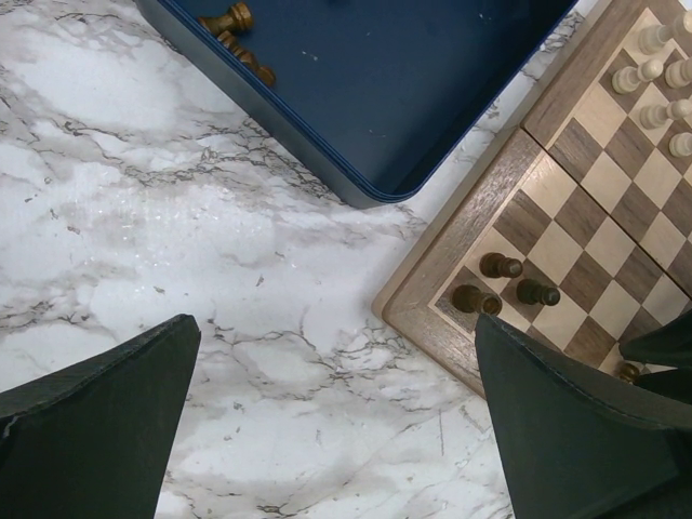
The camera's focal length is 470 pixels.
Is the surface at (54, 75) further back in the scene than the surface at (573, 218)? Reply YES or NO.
NO

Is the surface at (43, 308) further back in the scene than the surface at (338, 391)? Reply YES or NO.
NO

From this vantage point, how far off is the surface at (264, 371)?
28.1 centimetres

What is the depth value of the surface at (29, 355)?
25.2 centimetres

